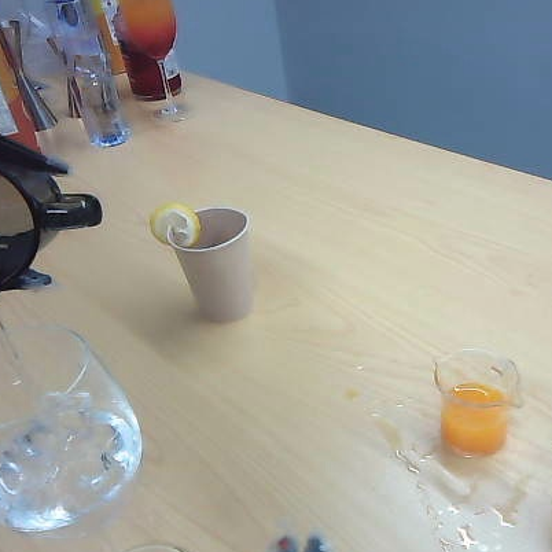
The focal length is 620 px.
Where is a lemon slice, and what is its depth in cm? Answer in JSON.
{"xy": [175, 221], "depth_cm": 57.9}
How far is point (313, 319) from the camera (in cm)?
60.8
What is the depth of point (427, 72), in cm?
152.2
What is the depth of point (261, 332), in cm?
59.6
